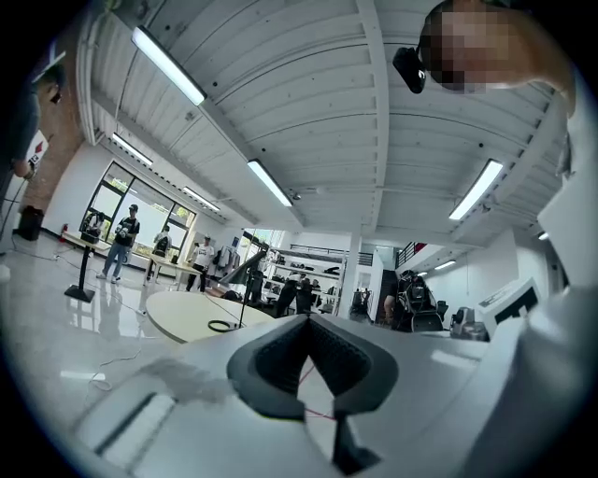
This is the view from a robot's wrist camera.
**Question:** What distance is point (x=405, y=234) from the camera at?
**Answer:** 2.5 m

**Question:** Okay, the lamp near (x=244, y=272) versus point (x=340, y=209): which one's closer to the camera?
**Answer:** the lamp near (x=244, y=272)

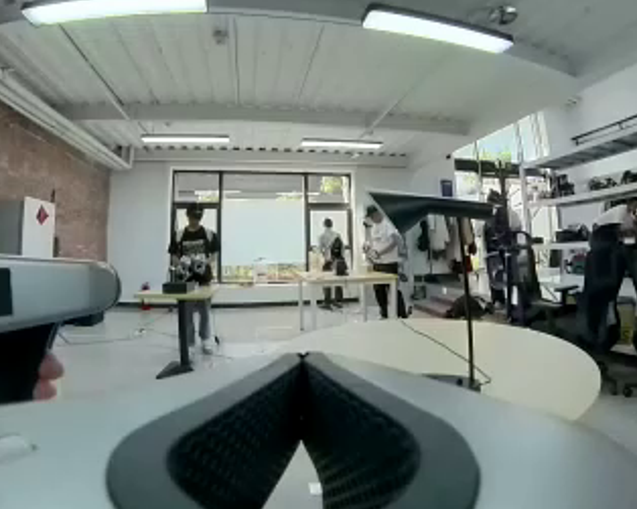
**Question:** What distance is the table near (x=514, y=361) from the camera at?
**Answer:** 0.7 m

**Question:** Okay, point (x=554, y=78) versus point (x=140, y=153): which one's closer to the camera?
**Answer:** point (x=554, y=78)

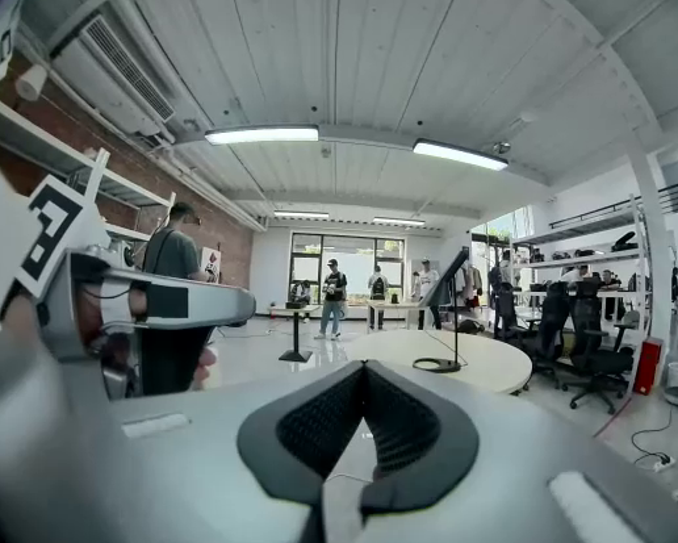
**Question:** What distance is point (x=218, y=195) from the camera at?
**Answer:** 2.7 m

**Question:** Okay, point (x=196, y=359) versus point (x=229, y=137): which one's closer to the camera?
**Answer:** point (x=196, y=359)

